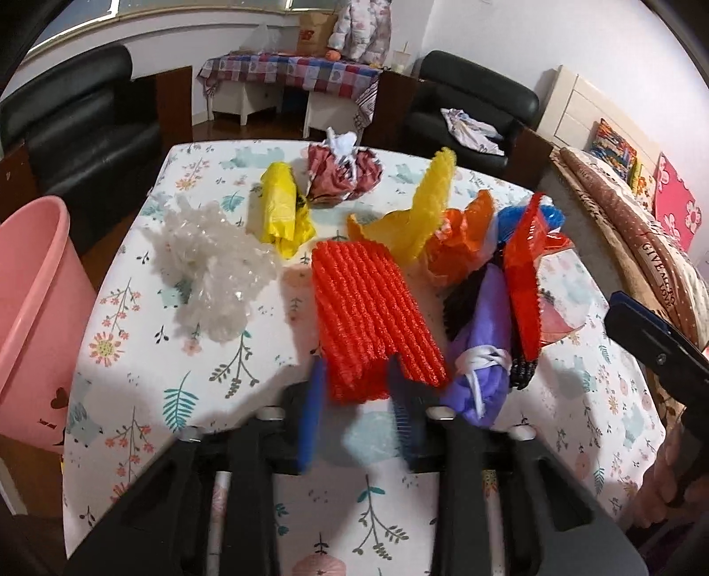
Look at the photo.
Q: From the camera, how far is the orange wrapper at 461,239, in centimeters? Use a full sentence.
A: The orange wrapper at 461,239 is at a depth of 15.2 centimeters.
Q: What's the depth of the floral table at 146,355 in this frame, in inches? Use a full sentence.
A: The z-distance from the camera to the floral table at 146,355 is 4.4 inches.
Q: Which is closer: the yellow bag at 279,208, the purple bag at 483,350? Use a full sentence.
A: Of the yellow bag at 279,208 and the purple bag at 483,350, the camera is closer to the purple bag.
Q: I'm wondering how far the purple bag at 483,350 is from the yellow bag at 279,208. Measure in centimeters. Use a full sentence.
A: The actual distance between the yellow bag at 279,208 and the purple bag at 483,350 is close to 15.0 centimeters.
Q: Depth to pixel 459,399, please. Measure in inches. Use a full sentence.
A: From the lens, pixel 459,399 is about 4.6 inches away.
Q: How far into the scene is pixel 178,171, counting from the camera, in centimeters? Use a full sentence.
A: Pixel 178,171 sits 20.8 centimeters from the camera.
